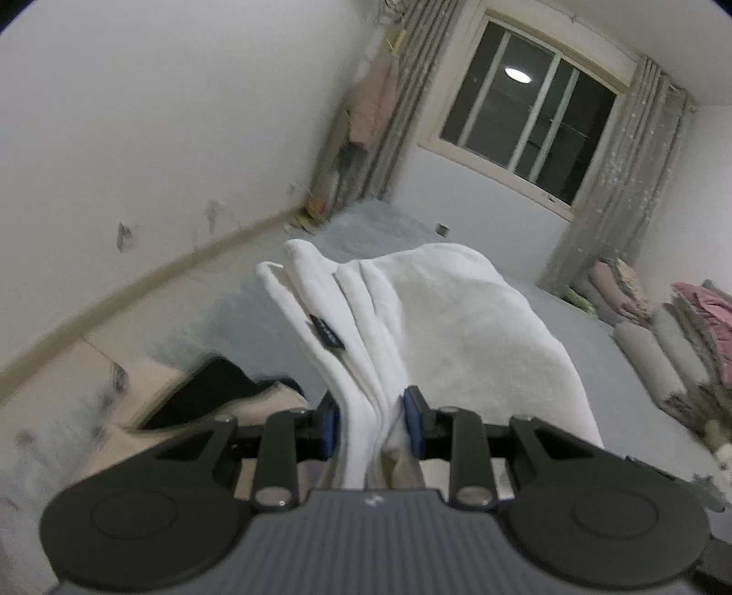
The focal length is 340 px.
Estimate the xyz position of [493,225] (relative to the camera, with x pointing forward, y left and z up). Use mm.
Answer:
(2582, -960, 707)

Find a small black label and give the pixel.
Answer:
[328,338]

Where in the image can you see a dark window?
(526, 115)

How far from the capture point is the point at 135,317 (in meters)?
1.009

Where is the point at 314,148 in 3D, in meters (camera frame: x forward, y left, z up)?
(2.217, 0.433, 1.185)

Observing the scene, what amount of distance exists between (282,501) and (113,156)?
1.104 metres

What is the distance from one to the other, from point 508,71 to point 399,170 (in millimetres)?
1342

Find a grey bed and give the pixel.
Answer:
(572, 348)

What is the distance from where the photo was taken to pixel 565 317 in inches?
52.88

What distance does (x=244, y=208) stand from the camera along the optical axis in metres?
1.679

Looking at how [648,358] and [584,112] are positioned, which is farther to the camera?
[584,112]

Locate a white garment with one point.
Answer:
(439,321)

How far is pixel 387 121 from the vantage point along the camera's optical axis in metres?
2.138

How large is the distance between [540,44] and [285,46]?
220.8 cm

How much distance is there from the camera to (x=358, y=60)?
6.833 feet

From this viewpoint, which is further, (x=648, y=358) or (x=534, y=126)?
(x=534, y=126)

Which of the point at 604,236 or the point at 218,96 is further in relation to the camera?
the point at 604,236

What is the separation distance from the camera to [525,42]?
1.977 meters

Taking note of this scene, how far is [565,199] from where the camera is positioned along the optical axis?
2.531 meters

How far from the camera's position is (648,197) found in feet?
6.807

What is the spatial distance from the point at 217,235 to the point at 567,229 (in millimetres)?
2580
